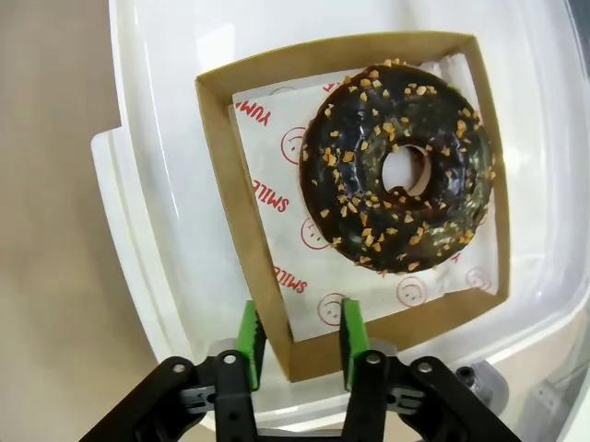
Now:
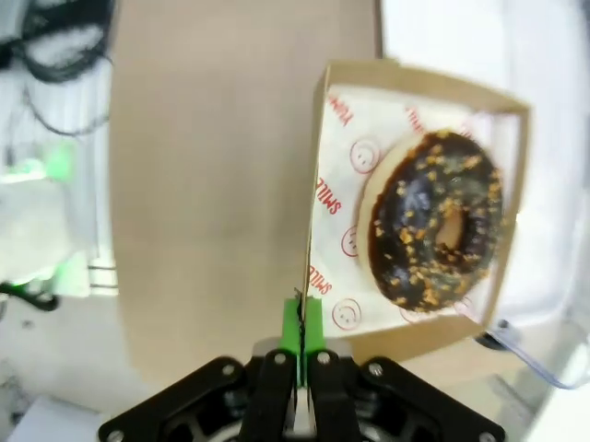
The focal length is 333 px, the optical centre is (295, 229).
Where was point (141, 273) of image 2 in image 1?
out of view
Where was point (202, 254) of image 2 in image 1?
out of view
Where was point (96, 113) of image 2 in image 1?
out of view
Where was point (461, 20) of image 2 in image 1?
out of view
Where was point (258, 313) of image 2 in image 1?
[61, 386]
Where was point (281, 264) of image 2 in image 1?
[51, 322]
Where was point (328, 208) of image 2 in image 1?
moved
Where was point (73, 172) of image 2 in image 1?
out of view
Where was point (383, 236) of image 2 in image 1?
moved
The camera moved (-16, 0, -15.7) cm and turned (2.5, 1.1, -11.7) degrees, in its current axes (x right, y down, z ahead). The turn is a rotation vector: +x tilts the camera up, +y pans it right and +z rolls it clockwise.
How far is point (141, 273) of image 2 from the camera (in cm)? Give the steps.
Same point in image 1: out of view, so can't triangulate
Depth by eye ≈ 31.1 cm
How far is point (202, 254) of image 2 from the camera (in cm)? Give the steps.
Same point in image 1: out of view, so can't triangulate
Depth by eye ≈ 31.3 cm
